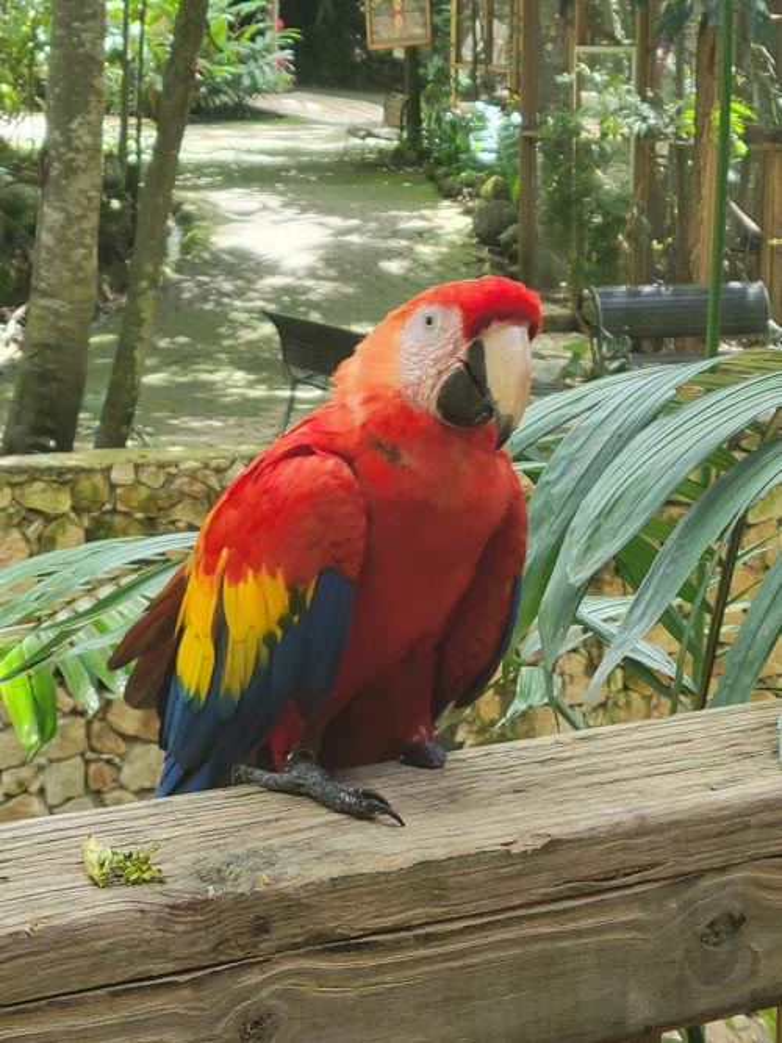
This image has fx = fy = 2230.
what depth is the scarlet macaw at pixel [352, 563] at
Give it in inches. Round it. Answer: It's about 59 in away.
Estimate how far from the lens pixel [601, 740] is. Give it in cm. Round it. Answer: Somewhere near 140 cm.
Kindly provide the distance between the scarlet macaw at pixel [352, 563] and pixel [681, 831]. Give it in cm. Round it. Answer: About 33 cm, straight-line.
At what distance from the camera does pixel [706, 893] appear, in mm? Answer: The depth is 1283 mm.
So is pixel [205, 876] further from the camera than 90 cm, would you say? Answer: yep
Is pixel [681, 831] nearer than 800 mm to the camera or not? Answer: nope
